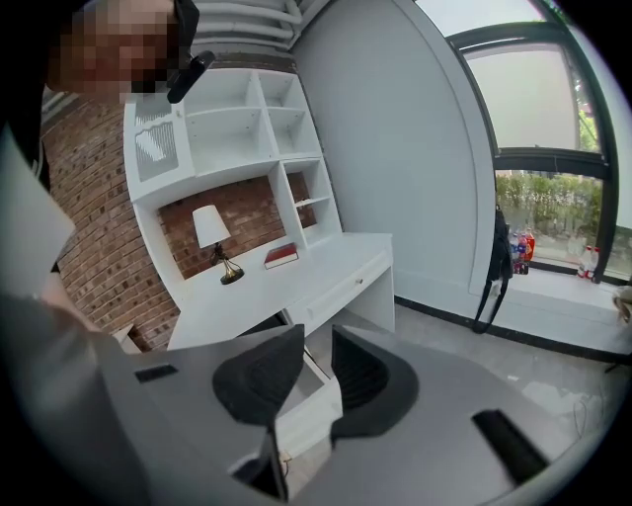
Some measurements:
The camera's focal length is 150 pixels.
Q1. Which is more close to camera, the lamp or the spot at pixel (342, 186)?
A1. lamp

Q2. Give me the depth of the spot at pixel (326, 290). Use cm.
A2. 49.6

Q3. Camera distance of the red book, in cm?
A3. 75.2

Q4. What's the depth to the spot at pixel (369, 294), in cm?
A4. 99.3

